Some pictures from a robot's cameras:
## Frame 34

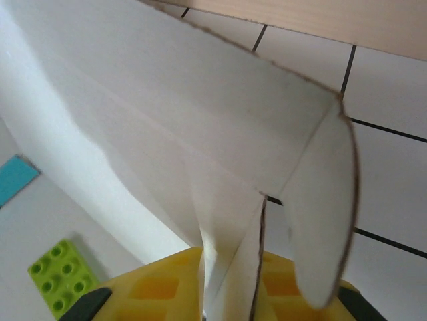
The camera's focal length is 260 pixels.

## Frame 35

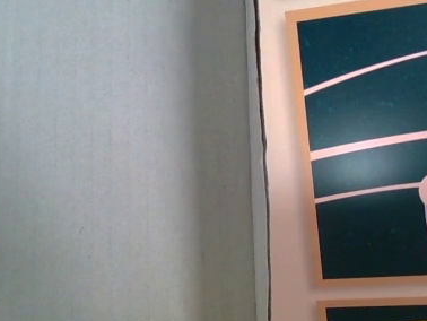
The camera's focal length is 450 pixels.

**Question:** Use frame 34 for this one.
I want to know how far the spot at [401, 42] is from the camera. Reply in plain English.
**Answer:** The depth is 26.1 cm.

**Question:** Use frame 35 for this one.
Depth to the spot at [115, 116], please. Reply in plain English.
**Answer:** 14.3 cm.

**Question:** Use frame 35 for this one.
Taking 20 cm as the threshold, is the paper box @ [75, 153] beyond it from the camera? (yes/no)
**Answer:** no

